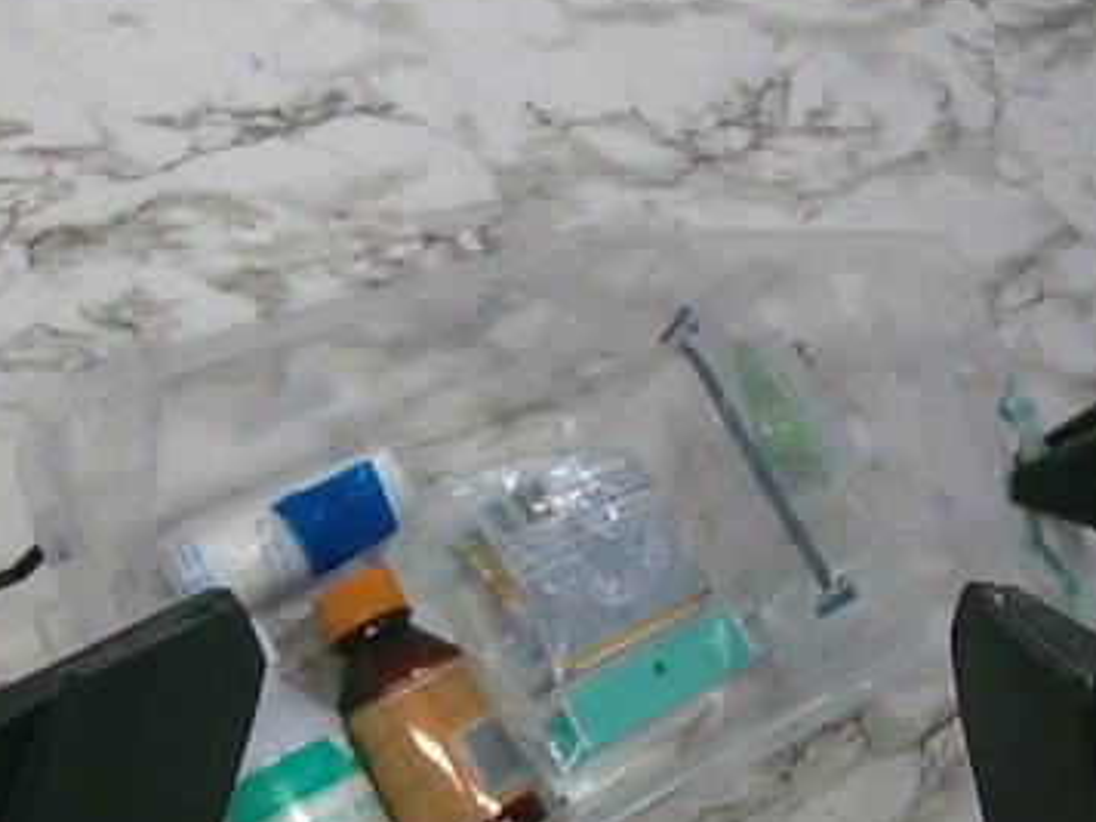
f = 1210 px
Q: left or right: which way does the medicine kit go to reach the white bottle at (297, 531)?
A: Left.
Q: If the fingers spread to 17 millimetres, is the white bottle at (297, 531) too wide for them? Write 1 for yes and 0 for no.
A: 1
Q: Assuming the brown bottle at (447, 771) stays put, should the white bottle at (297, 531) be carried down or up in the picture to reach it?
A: Down.
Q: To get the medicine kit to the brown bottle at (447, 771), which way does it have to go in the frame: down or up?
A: Down.
